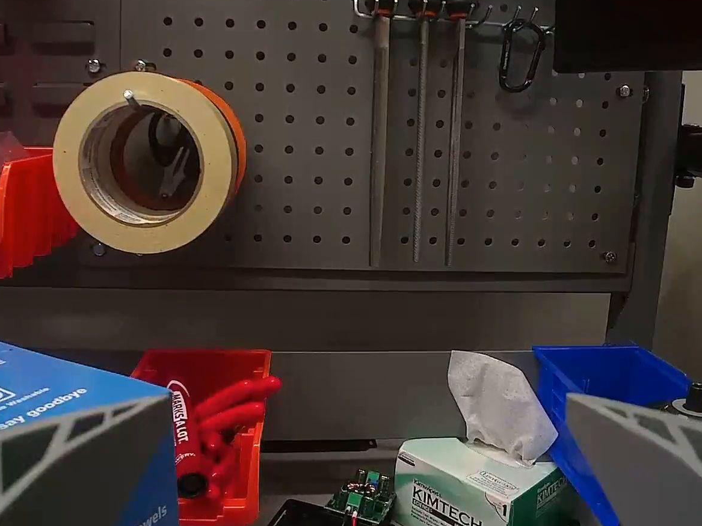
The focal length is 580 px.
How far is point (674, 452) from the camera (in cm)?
7.6
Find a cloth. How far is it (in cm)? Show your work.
Position in the image: (504, 415)
Edges: (484, 444), (515, 366)
Span in the image = √((515 - 484)² + (444 - 366)²) = 84 px
Physical span ≈ 7.5 cm
Distance = focal length · physical span / span in the image = 580 · 7.5 / 84 = 51.8 cm
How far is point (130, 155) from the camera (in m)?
0.455
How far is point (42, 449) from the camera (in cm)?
7.8
